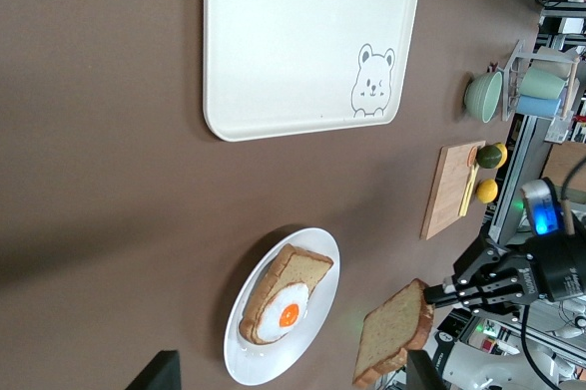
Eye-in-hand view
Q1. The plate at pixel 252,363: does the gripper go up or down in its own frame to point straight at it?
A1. down

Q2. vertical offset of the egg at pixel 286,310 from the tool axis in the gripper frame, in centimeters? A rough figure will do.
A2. down: 9 cm

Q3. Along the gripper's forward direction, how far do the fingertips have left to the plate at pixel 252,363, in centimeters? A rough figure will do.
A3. around 33 cm

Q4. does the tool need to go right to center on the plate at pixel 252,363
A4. no

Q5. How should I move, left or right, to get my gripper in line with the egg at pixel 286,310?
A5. left

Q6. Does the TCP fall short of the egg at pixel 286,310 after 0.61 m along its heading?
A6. no

